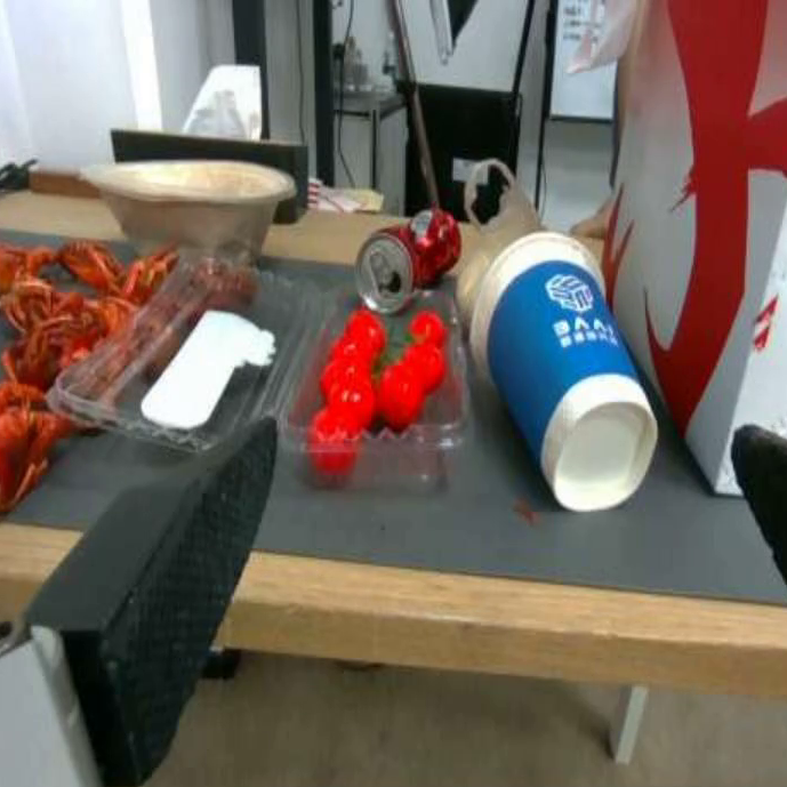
i need the depth for the blue cup near (x=568, y=368)
(Unit: m) Answer in JSON.
Answer:
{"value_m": 0.280}
Quick check: width of the blue cup near (x=568, y=368) (m)? Answer in JSON.
Answer:
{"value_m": 0.074}
